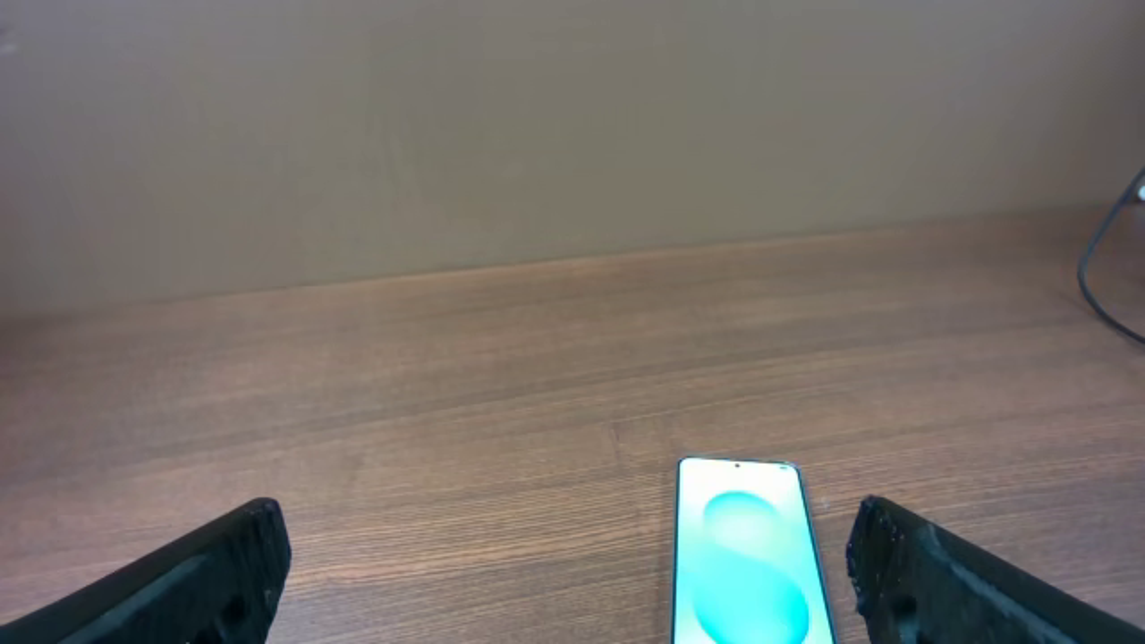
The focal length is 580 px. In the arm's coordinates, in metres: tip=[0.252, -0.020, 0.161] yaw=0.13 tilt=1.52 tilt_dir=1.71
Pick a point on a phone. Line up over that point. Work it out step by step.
Phone: at (748, 598)
Going straight down, the gripper lands: below the picture
Gap right in the picture: about 0.074 m
Gap up in the picture: about 0.103 m
Picture right, in the arm's axes = (cos(yaw), sin(yaw)) = (cos(0.13), sin(0.13)) = (0.992, 0.130)
Picture up, in the arm's axes = (-sin(yaw), cos(yaw)) = (-0.130, 0.992)
Move = gap right * picture right + gap up * picture up = 0.074 * (0.992, 0.130) + 0.103 * (-0.130, 0.992) = (0.060, 0.112) m
New position = tip + move = (0.252, -0.020) + (0.060, 0.112) = (0.312, 0.092) m
Length of the move = sqrt(0.060^2 + 0.112^2) = 0.127 m
Lined up to begin with (within 0.02 m)? 0.127 >= 0.02, so no
